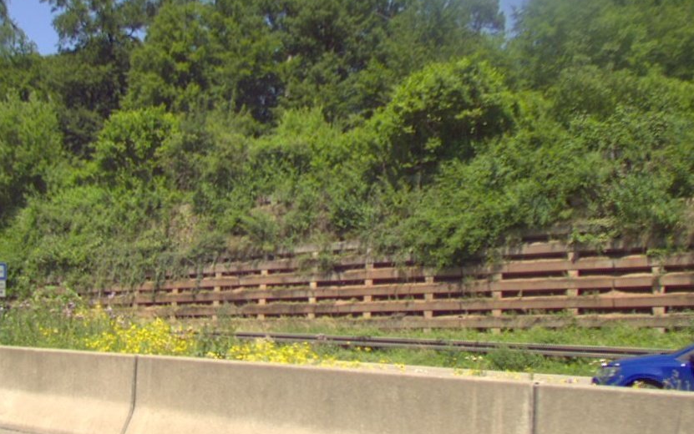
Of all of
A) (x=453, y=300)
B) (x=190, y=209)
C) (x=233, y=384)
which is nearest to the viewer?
(x=233, y=384)

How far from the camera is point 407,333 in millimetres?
29772

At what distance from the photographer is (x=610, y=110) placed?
3138cm

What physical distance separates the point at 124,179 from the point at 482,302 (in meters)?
19.0

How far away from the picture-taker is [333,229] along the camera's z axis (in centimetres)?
3380

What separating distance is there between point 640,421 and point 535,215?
24.8m

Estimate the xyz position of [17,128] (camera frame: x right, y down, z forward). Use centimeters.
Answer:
(-1799, -489, 4369)

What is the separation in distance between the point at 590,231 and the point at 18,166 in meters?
29.4

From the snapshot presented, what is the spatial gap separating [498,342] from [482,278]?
5.71 meters

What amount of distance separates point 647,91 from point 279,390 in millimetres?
26056

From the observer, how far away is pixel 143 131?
1569 inches

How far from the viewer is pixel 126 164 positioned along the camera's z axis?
42081mm

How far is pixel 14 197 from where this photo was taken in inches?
1782

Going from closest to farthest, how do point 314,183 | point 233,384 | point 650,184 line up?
point 233,384, point 650,184, point 314,183

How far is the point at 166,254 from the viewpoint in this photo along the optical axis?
37371mm

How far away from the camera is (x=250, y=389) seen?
6.65 meters

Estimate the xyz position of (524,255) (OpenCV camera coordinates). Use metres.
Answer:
(5.74, 1.30, 30.07)

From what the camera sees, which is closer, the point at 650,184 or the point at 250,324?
the point at 650,184

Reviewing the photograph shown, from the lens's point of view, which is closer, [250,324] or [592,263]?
[592,263]

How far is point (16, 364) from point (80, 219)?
113ft

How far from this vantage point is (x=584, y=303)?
1122 inches

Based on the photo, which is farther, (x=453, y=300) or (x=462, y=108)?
(x=462, y=108)

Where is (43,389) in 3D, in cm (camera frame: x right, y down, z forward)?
(-297, 165, 780)
